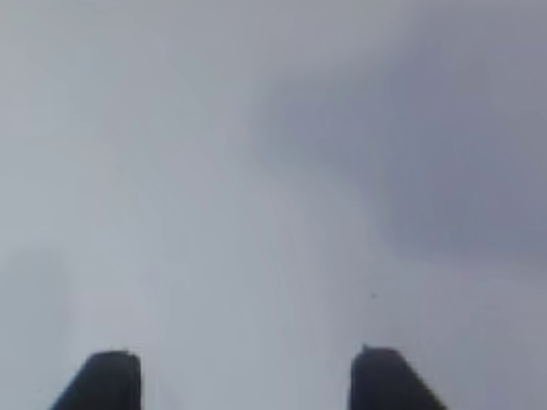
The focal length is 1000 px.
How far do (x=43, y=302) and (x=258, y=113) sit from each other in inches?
2.90

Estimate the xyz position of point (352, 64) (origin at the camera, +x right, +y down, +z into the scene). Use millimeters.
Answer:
(20, -36, 258)

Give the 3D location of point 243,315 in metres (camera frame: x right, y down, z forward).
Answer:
(-0.007, 0.028, 0.253)

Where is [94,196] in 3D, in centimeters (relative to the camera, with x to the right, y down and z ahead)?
(-4.7, -0.2, 25.9)

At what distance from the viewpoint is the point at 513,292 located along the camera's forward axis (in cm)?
24.9

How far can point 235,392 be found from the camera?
251 millimetres

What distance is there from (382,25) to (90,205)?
89 millimetres

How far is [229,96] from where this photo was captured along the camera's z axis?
260 millimetres

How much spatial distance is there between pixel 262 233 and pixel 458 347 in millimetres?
55

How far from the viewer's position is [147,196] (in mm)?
258

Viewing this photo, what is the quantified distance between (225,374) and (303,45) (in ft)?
0.283

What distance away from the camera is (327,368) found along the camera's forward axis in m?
0.250

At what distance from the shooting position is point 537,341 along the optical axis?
0.811 ft

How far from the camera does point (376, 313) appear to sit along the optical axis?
251 mm

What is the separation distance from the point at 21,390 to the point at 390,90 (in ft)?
0.397

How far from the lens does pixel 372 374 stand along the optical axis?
11.2cm

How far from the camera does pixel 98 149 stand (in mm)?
261

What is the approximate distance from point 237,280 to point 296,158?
0.035m
